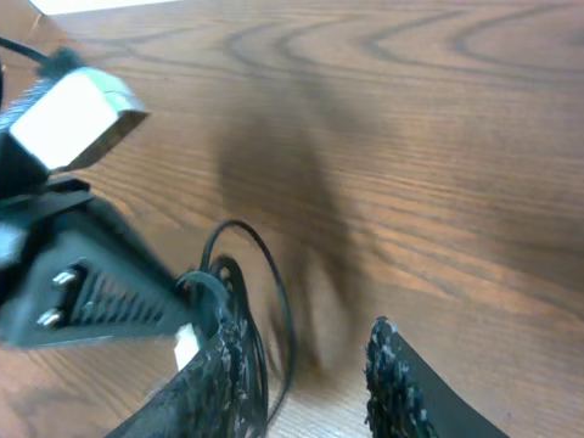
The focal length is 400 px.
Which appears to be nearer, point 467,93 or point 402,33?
point 467,93

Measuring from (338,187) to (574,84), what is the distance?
0.687 ft

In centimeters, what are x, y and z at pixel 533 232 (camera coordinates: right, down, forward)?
(17.5, 1.0, 28.2)

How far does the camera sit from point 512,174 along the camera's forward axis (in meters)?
0.305

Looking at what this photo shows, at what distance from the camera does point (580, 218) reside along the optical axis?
27.4cm

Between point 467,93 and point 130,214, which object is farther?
point 130,214

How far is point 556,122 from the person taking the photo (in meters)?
0.308

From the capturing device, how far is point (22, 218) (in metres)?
0.158

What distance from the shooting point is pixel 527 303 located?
0.266 metres

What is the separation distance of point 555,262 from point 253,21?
443 mm

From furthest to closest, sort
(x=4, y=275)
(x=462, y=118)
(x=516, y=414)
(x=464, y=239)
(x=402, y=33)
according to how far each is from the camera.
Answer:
(x=402, y=33) → (x=462, y=118) → (x=464, y=239) → (x=516, y=414) → (x=4, y=275)

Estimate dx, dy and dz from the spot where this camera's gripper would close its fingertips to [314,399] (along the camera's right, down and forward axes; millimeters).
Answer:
(16, 100, 199)

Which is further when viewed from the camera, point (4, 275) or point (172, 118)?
point (172, 118)

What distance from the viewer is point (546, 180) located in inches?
11.53

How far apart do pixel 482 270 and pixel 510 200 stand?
0.060m

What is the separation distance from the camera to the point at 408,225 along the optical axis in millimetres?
320

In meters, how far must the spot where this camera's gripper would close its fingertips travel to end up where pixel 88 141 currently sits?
0.132

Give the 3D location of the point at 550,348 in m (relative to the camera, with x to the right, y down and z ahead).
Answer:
(0.167, 0.084, 0.250)

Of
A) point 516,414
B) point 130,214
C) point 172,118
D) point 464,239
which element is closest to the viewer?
point 516,414

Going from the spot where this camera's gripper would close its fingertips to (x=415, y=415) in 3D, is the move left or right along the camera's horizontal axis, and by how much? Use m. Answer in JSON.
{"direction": "right", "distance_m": 0.018}

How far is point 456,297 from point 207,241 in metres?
0.233

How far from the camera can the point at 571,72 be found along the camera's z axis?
320 mm

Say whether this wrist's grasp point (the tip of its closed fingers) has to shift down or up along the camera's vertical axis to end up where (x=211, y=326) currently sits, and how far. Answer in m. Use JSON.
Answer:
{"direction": "down", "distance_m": 0.021}

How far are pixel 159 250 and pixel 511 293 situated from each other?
0.323 metres

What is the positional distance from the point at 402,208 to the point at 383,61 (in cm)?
17.0

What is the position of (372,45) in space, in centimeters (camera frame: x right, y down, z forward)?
(8.6, -18.4, 41.5)

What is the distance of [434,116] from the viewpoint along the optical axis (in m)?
0.352
